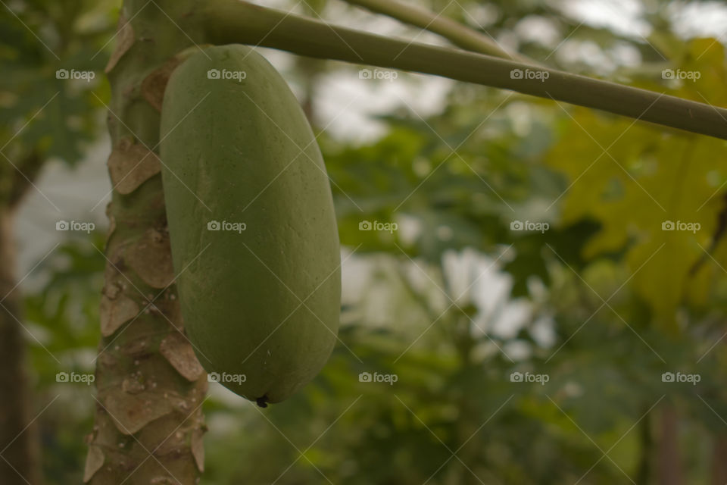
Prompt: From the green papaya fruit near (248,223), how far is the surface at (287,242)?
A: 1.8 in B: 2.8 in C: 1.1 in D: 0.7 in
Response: C

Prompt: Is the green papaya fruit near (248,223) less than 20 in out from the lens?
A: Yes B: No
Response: B

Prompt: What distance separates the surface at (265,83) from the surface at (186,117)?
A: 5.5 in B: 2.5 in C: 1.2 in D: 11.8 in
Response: B

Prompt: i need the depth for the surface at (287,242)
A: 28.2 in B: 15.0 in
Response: A

